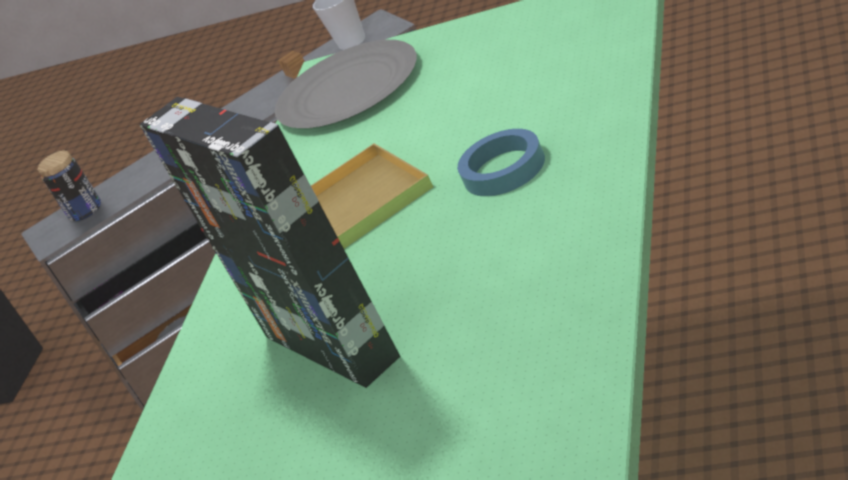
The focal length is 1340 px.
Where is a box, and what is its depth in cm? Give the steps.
Position in the image: (272, 236)
Edges: (195, 101), (365, 387)
Size in the image = √((365 - 195)² + (387 - 101)²) = 333 px
Real size ≈ 33.8 cm
Depth = focal length · real size / size in the image = 1340 · 33.8 / 333 = 136.0 cm
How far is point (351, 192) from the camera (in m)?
1.714
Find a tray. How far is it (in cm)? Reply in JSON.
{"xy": [368, 191], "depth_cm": 169.9}
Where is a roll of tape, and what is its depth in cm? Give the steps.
Position in the image: (506, 175)
Edges: (462, 179), (540, 145)
Size in the image = √((540 - 462)² + (179 - 145)²) = 85 px
Real size ≈ 10.0 cm
Depth = focal length · real size / size in the image = 1340 · 10.0 / 85 = 157.6 cm
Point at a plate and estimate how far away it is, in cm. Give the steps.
Position in the image: (345, 83)
Edges: (277, 117), (414, 49)
Size in the image = √((414 - 277)² + (117 - 49)²) = 153 px
Real size ≈ 22.2 cm
Depth = focal length · real size / size in the image = 1340 · 22.2 / 153 = 194.4 cm
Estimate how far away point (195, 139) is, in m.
1.289
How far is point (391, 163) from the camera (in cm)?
173.4
